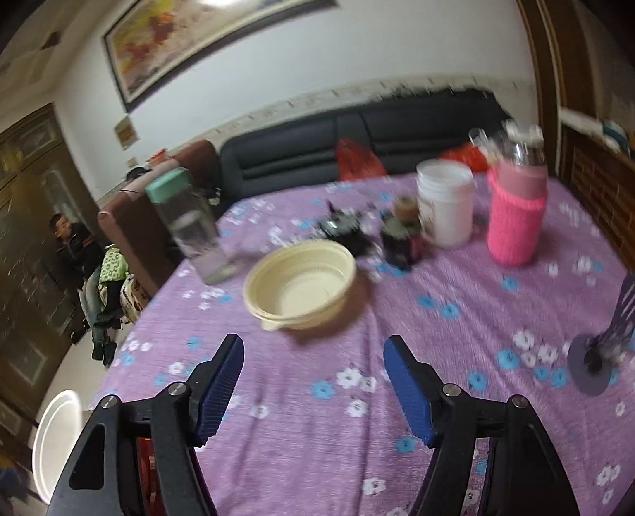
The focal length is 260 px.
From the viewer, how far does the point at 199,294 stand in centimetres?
42.2

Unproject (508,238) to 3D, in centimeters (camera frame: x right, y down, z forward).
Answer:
(24.6, -2.9, 25.8)

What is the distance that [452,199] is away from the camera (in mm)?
297

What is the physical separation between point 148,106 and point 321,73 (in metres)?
1.475

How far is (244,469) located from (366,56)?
173.9 cm

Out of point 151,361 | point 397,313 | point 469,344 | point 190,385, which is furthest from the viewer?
point 151,361

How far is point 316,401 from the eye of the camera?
0.756 feet

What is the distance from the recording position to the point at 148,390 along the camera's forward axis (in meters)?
0.276

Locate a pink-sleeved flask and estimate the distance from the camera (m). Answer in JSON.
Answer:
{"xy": [516, 216], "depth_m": 0.232}

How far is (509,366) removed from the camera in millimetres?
187

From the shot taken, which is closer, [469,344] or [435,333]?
[469,344]

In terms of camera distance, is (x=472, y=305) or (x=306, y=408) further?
(x=472, y=305)

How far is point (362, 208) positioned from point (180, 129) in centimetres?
190.6

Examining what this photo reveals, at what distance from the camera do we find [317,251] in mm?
361

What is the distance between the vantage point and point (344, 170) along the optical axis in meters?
0.922

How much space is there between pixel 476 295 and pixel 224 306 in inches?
14.43

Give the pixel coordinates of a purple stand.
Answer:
(606, 345)

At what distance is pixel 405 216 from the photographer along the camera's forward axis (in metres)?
0.310

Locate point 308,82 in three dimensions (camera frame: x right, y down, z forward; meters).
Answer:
(-0.050, -1.100, 1.312)

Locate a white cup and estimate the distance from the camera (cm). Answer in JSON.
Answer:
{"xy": [445, 204], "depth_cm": 30.4}
